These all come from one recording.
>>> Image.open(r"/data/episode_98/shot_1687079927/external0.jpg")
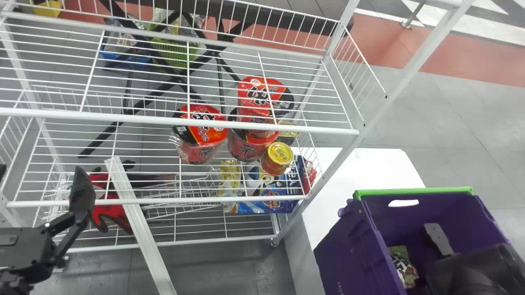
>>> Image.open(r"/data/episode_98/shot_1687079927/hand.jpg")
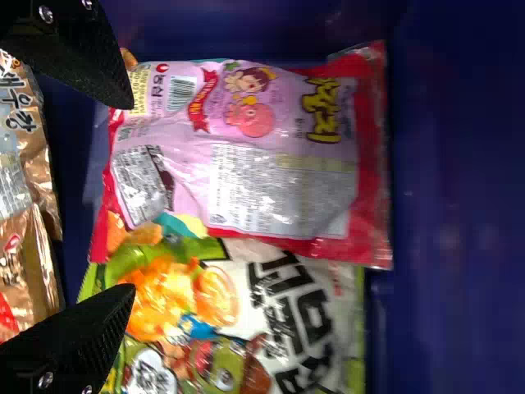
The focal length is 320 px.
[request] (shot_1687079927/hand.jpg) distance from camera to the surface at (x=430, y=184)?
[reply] Roughly 20.7 cm from the viewpoint.
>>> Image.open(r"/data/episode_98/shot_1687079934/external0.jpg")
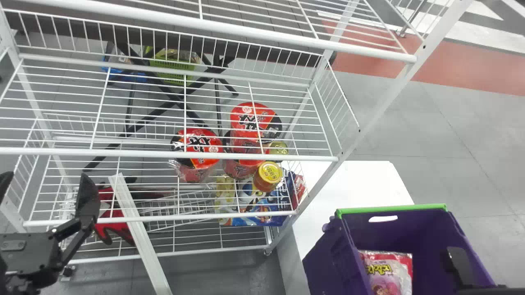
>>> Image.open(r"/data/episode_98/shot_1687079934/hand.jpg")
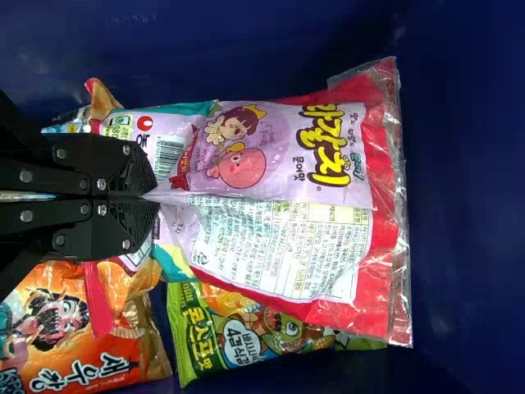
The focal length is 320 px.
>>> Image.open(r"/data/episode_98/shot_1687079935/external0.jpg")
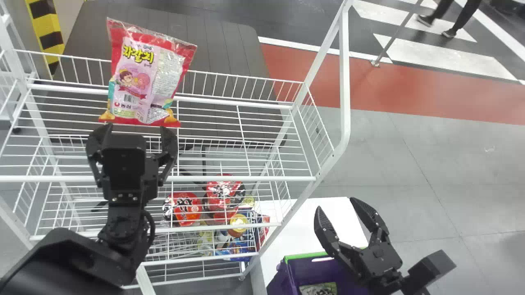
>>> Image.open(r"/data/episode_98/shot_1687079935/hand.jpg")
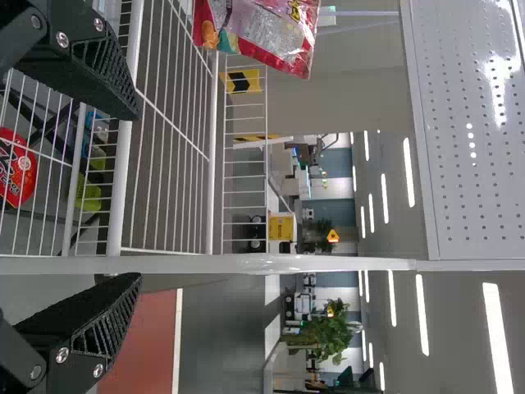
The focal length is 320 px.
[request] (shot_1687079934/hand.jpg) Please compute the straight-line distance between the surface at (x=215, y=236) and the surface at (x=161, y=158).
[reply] Roughly 5.9 cm in a straight line.
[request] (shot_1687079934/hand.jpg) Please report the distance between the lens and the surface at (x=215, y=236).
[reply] That's 16.4 cm.
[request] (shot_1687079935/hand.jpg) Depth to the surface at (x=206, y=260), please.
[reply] 26.6 cm, roughly.
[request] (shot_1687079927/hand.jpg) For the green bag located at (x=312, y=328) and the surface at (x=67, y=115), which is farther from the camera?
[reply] The surface at (x=67, y=115) sits farther back.
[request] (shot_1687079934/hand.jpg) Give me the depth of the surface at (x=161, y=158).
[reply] The camera is 18.7 cm from the surface at (x=161, y=158).
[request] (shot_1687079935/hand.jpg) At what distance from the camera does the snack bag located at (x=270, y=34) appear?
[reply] Maybe 52.8 cm.
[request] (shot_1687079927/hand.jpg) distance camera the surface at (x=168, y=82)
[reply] Close to 25.1 cm.
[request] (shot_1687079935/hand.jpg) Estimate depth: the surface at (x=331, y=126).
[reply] That's 229.9 cm.
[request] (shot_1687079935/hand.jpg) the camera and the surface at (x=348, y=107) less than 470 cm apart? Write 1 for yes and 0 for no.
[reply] 1
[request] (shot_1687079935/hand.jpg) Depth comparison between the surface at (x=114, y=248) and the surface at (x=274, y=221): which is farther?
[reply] That's the surface at (x=274, y=221).
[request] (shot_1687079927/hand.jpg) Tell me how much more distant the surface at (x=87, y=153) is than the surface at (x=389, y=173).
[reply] Around 5.1 cm deeper.
